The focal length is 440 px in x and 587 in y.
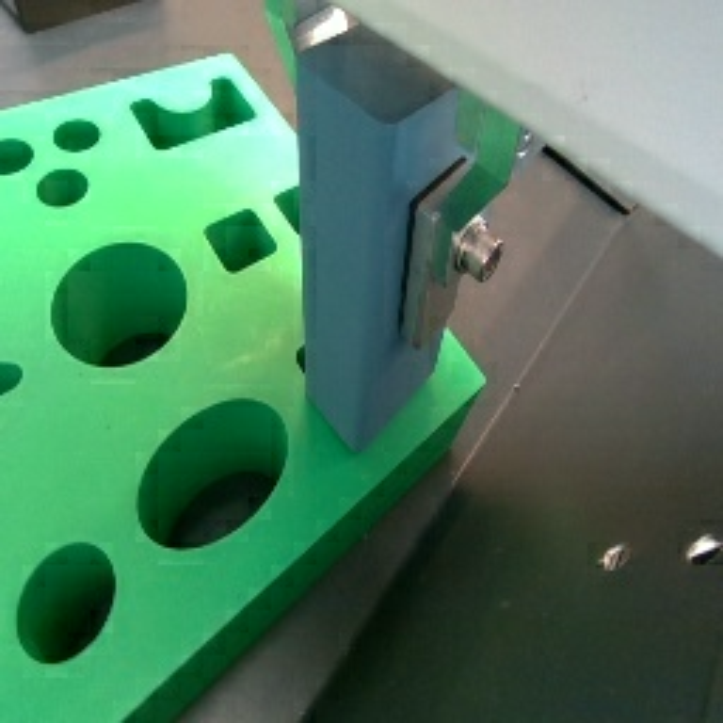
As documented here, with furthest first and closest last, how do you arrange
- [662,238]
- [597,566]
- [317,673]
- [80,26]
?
[80,26] → [662,238] → [317,673] → [597,566]

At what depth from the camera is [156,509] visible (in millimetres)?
172

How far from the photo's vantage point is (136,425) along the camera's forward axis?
0.16m

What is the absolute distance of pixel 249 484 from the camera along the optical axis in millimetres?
211

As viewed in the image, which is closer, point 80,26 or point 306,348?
point 306,348

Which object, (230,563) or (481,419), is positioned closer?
(230,563)

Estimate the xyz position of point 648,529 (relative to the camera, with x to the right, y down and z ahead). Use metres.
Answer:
(0.068, 0.029, 0.102)

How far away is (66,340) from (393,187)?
0.16 m

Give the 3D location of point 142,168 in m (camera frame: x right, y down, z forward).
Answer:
(-0.107, -0.075, 0.223)

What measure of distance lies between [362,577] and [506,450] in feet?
0.27

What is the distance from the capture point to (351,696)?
16.0 centimetres

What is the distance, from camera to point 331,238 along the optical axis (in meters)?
0.12

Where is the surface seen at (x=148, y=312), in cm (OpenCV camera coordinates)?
(-10.5, -2.0, 22.6)

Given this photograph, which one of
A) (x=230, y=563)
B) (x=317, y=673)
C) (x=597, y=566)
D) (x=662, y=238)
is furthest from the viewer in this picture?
(x=662, y=238)

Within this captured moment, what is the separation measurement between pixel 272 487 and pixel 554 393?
0.14 meters

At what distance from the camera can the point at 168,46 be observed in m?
0.37

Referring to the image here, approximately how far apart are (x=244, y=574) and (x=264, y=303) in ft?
0.29

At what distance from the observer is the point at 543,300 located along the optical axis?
0.995 feet

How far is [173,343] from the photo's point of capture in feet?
0.59

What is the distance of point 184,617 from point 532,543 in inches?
4.32

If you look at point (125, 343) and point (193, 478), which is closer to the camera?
point (193, 478)

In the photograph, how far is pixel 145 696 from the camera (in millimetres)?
126
